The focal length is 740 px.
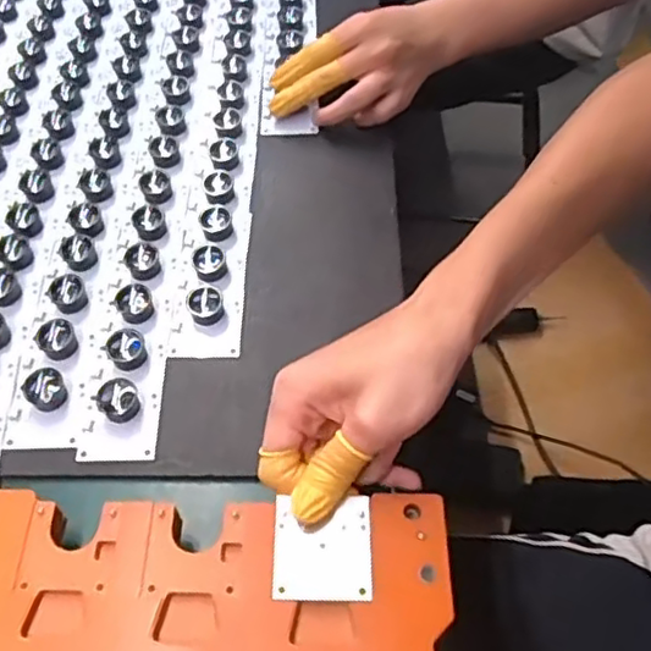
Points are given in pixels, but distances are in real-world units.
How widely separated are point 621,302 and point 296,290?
0.78 metres

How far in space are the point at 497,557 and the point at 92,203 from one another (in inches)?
15.91

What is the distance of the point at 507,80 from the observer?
1.01m

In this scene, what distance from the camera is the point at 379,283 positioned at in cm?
46.3

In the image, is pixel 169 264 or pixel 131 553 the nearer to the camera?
pixel 131 553

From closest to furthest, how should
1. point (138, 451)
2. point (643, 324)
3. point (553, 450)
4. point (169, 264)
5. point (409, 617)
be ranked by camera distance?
point (409, 617), point (138, 451), point (169, 264), point (553, 450), point (643, 324)

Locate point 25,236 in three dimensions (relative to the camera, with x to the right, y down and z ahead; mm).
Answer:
(-207, -63, 490)

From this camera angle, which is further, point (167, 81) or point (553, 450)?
point (553, 450)

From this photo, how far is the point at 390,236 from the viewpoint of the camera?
48.3cm

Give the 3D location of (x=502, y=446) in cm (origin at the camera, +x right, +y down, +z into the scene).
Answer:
(22.4, 15.0, 97.5)

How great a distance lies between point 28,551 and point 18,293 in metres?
0.18

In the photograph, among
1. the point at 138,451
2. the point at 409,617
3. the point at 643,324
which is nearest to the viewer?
the point at 409,617

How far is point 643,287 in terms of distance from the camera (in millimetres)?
1128

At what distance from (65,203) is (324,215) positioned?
0.609ft

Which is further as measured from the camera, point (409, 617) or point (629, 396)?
point (629, 396)

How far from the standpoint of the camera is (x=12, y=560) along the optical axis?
0.35 metres

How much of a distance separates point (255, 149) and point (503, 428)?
0.60 meters

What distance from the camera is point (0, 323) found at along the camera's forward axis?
0.45 m

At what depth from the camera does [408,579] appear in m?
0.34

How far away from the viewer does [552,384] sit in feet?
3.45

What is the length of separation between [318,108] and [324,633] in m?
0.36

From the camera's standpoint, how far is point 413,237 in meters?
1.28

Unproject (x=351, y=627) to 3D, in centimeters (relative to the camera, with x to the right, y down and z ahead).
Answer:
(1.0, 13.0, 33.5)
